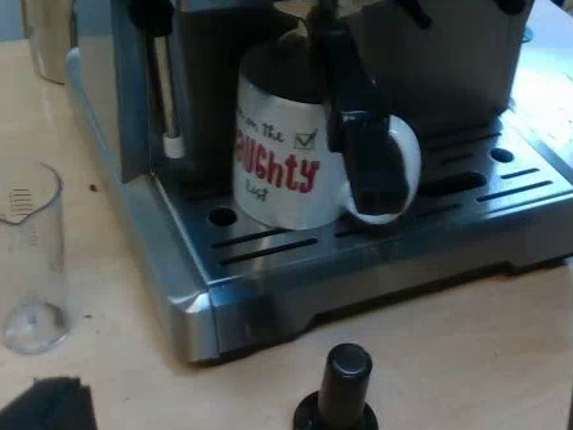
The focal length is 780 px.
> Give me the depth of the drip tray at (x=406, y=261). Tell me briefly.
498 millimeters or so.
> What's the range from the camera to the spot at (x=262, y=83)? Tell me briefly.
Close to 447 millimeters.
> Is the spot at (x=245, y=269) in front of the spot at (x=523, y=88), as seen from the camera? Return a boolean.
True
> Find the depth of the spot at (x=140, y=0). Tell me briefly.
442 millimeters or so.
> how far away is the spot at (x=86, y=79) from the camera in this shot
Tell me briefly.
581 millimeters from the camera.
